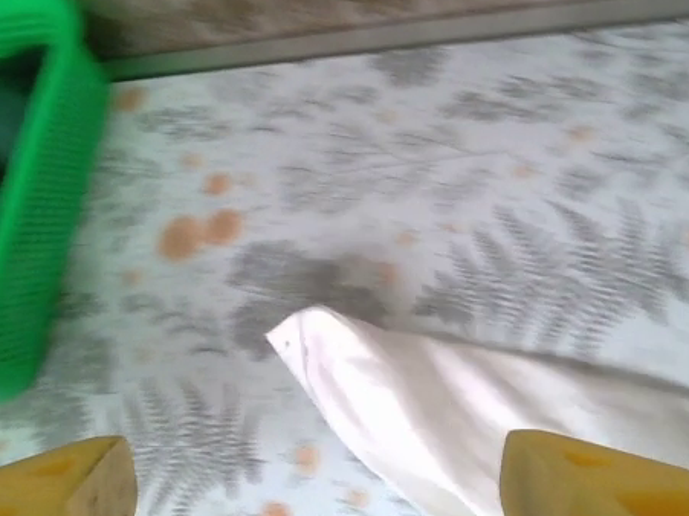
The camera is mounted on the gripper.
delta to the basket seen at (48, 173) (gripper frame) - Left: 204 millimetres, down: 83 millimetres, forward: 375 millimetres
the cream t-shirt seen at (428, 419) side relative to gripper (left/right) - Right
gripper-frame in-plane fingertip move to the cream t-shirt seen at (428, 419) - Right: 67 millimetres, down: 166 millimetres
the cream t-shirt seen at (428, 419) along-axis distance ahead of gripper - 191 millimetres
